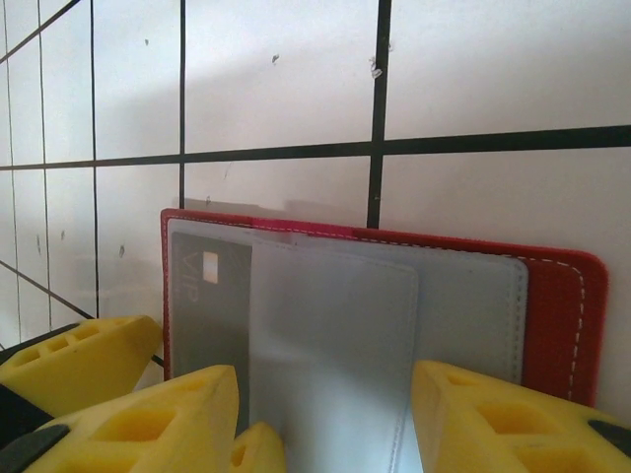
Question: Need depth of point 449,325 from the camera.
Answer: 91mm

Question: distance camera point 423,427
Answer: 85mm

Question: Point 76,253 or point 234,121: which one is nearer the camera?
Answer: point 234,121

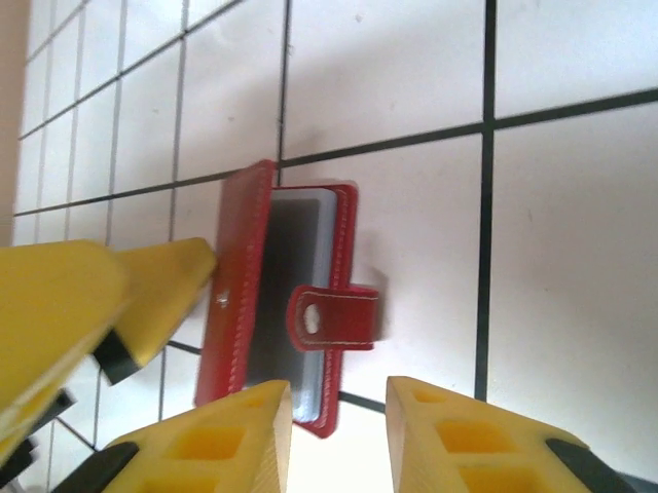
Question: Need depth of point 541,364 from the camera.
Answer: 118mm

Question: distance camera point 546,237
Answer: 119mm

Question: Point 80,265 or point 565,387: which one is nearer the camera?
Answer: point 80,265

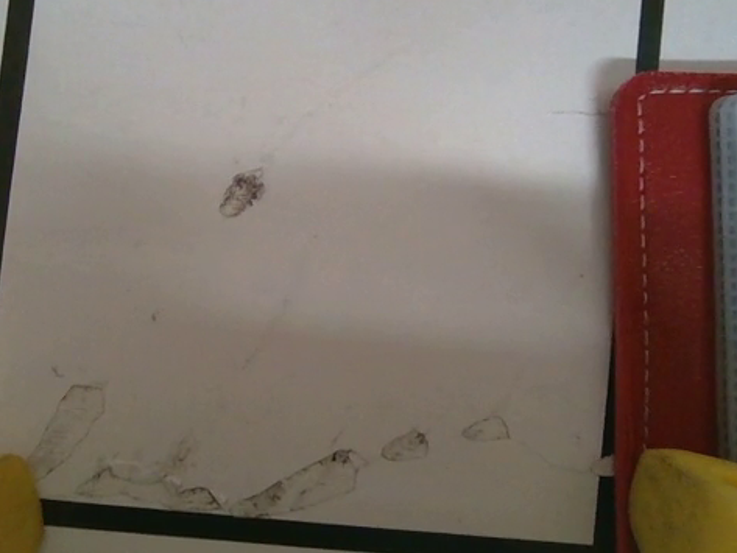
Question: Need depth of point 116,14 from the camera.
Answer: 91mm

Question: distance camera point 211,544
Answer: 94mm

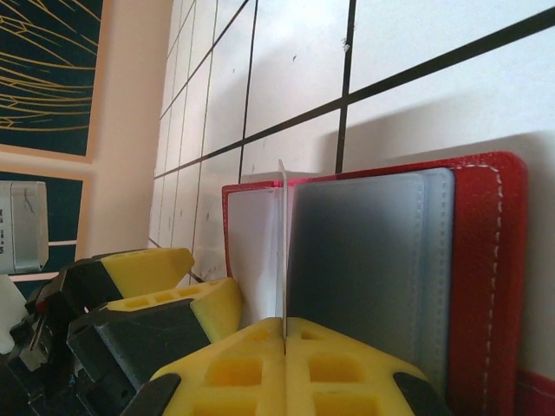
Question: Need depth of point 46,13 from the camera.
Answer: 562mm

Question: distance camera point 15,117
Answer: 545mm

